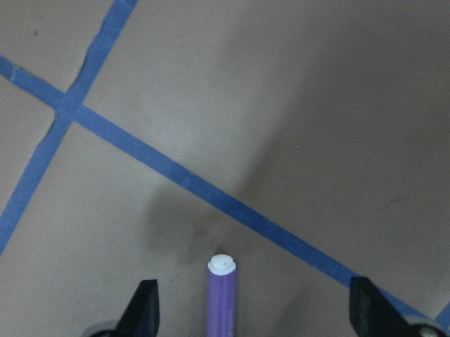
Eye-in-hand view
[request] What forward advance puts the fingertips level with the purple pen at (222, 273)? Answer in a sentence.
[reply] Depth-wise, along the approach, the purple pen at (222, 273) lies in front of the fingers by 0.012m.
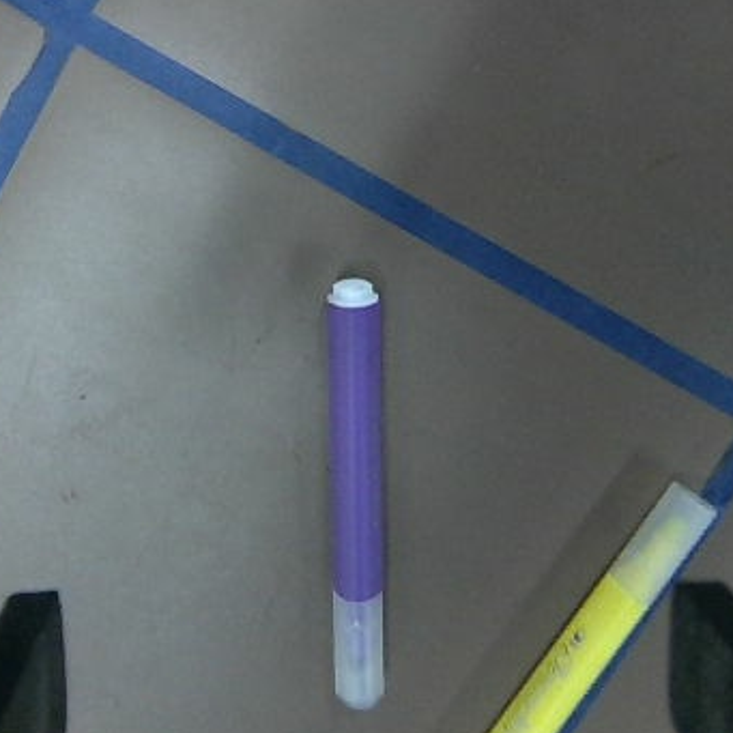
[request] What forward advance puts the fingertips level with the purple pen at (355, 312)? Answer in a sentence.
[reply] Depth-wise, along the approach, the purple pen at (355, 312) lies in front of the fingers by 0.133m.
